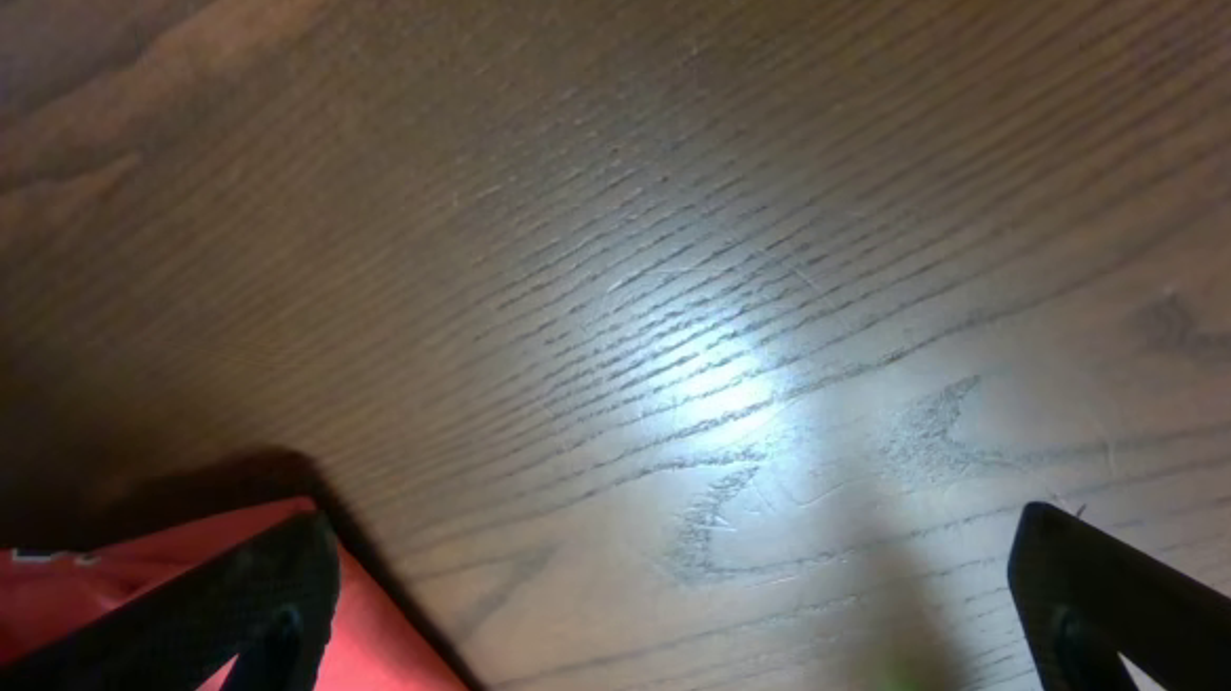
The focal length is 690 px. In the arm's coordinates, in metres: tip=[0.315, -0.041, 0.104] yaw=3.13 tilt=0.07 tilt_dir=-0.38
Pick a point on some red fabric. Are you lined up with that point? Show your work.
Red fabric: pixel (123, 576)
Spot straight below the gripper: (696, 275)
Error right in the image ≈ -0.189 m
Error up in the image ≈ -0.102 m
Image right, in the arm's axes = (cos(yaw), sin(yaw)) = (cos(3.13), sin(3.13)) = (-1.000, 0.012)
Image up, in the arm's axes = (-sin(yaw), cos(yaw)) = (-0.012, -1.000)
Move = error right * image right + error up * image up = -0.189 * (-1.000, 0.012) + (-0.102) * (-0.012, -1.000) = (0.190, 0.100) m
Goal = tip + move = (0.315, -0.041) + (0.190, 0.100) = (0.505, 0.059) m
Length of the move = sqrt(0.190^2 + 0.100^2) = 0.215 m
Lined up (within 0.02 m)? 0.215 >= 0.02, so no
